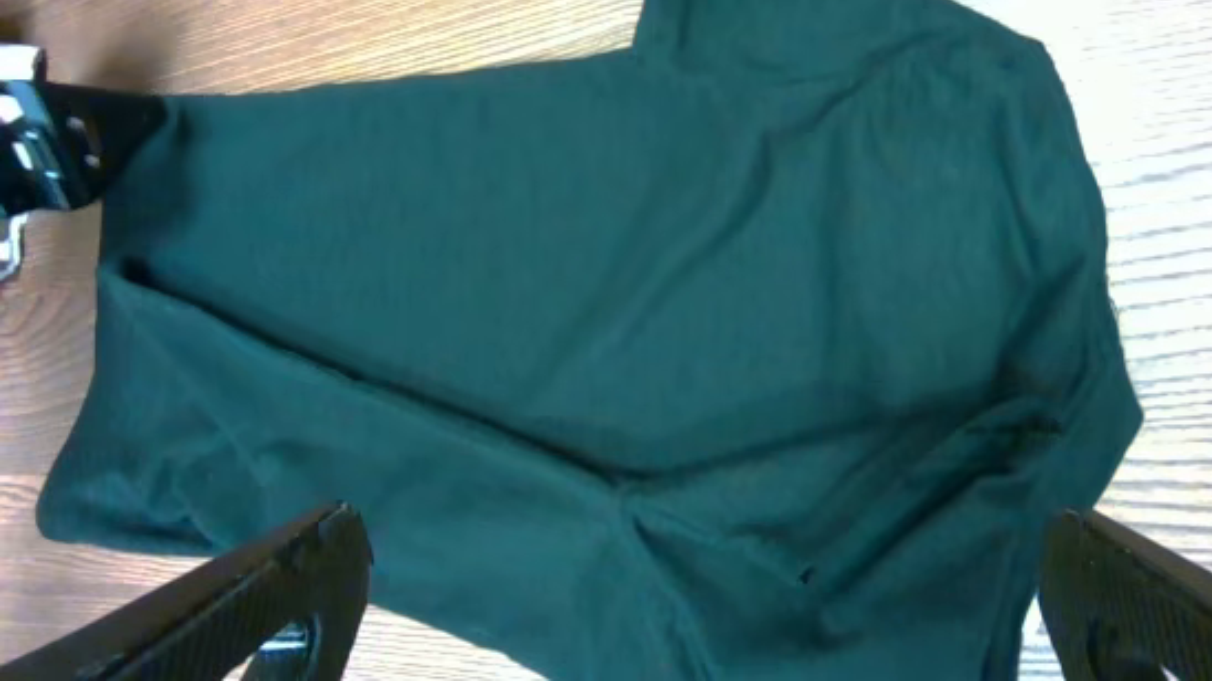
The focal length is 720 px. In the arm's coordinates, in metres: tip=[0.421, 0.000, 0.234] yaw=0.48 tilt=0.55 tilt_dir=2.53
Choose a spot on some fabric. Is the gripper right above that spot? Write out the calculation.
Fabric: at (642, 308)
Going straight down, the gripper lands at: (849, 386)
Offset right in the image ≈ -0.101 m
Offset up in the image ≈ 0.036 m
Image right, in the arm's axes = (cos(yaw), sin(yaw)) = (cos(0.48), sin(0.48)) = (0.887, 0.462)
Image up, in the arm's axes = (-sin(yaw), cos(yaw)) = (-0.462, 0.887)
Move = offset right × image right + offset up × image up = -0.101 × (0.887, 0.462) + 0.036 × (-0.462, 0.887) = (-0.106, -0.015) m
Goal = tip + move = (0.421, 0.000) + (-0.106, -0.015) = (0.315, -0.015) m
Distance to move = √((-0.106)² + (-0.015)²) = 0.107 m
Lined up (within 0.02 m)? 0.107 ≥ 0.02, so no
